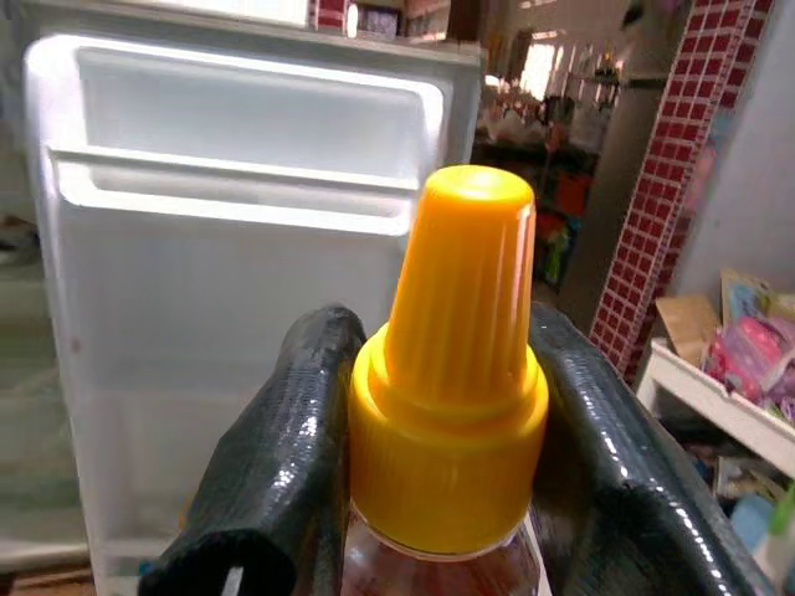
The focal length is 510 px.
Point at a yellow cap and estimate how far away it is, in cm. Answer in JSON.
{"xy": [451, 396], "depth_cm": 6.4}
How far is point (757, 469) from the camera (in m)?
1.155
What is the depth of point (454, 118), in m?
0.526
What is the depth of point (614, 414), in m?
0.065
